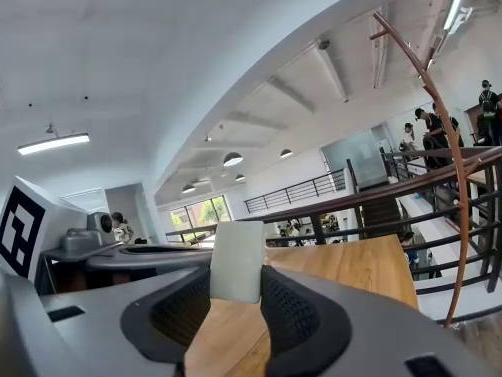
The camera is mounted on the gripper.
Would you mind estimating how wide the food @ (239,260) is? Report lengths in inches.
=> Approximately 1.4 inches.
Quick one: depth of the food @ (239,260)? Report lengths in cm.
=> That's 10.0 centimeters.
